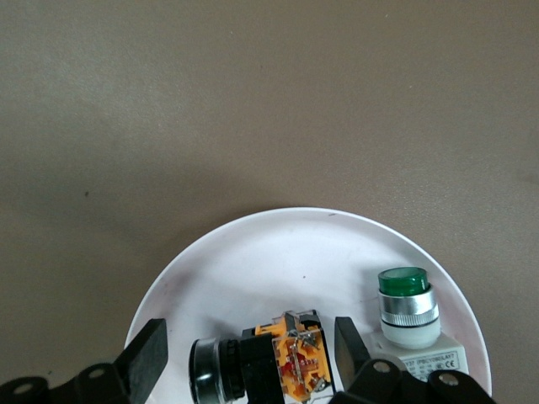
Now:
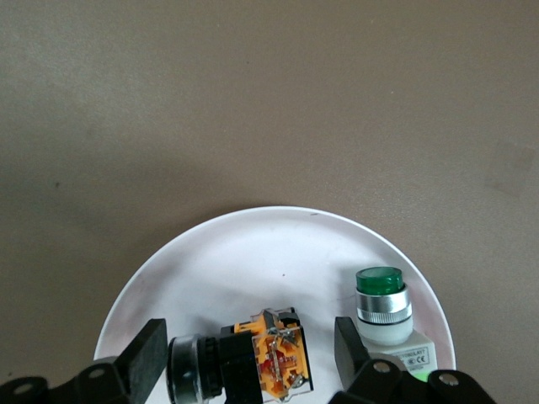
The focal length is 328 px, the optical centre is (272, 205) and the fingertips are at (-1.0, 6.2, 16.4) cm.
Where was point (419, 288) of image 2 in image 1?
[447, 289]
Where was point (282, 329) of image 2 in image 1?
[302, 331]
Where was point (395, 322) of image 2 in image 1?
[420, 325]
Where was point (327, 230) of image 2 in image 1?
[346, 230]
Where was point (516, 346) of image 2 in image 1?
out of view
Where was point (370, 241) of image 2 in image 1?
[393, 241]
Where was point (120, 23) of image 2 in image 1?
[140, 38]
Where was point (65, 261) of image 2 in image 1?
[94, 266]
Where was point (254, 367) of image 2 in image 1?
[274, 369]
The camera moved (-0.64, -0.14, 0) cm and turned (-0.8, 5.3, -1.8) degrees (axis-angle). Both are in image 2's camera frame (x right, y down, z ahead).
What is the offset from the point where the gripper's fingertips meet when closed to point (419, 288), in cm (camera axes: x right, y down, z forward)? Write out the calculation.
In image 1: (447, 289)
Lens distortion: small
With the camera's turn undone = (447, 289) rotated by (0.8, -5.3, 1.8) degrees = (407, 285)
Parallax in x = 407 - 419 = -12 px
Pixels from centre = 407 - 272 = 135 px
Depth = (focal length * move right - pixels from centre * move ahead) / parallax = (328 * (-0.64) - 135 * 0) / (-12) = (-209.92 - 0) / (-12) = -209.92 / (-12) = 17.5 cm
Right of the camera: about 8.0 cm
Down from the camera: about 4.5 cm
From the fingertips = (right, down, depth) - fingertips = (8.0, 4.5, 17.5) - (-1.0, 6.2, 16.4) = (9.0, -1.7, 1.1) cm
Between the fingers? no
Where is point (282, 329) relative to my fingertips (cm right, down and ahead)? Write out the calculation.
In image 1: (302, 331)
Lens distortion: small
With the camera's turn undone = (302, 331) rotated by (0.8, -5.3, 1.8) degrees = (268, 326)
Parallax in x = 268 - 282 = -14 px
Pixels from centre = 268 - 272 = -4 px
Depth = (focal length * move right - pixels from centre * move ahead) / parallax = (328 * (-0.64) - (-4) * 0) / (-14) = (-209.92 - 0) / (-14) = -209.92 / (-14) = 15.0 cm
Right of the camera = (x - centre x) * depth / focal length = (282 - 272) * 15.0 / 328 = 0.5 cm
Down from the camera = (y - centre y) * depth / focal length = (329 - 205) * 15.0 / 328 = 5.7 cm
From the fingertips = (right, down, depth) - fingertips = (0.5, 5.7, 15.0) - (-1.0, 6.2, 16.4) = (1.5, -0.5, -1.4) cm
Between the fingers? yes
